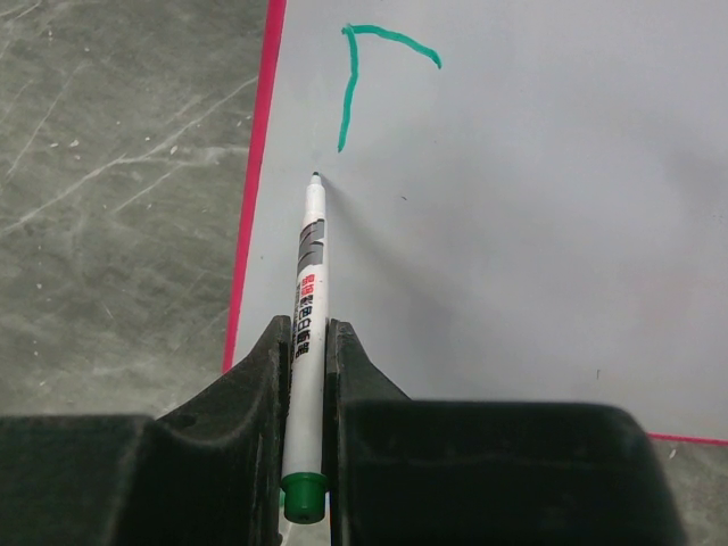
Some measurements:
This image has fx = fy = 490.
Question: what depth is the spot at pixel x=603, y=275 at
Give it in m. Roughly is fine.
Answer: The depth is 0.26 meters.

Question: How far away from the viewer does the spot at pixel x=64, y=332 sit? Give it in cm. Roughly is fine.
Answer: About 32 centimeters from the camera.

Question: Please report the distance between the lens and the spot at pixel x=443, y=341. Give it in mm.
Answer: About 296 millimeters from the camera.

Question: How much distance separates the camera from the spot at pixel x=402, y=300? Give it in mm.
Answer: About 269 millimeters.

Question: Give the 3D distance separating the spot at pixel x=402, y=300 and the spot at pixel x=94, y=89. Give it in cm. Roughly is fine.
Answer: My estimate is 27 centimeters.

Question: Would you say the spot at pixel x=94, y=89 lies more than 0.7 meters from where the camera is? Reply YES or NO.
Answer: NO

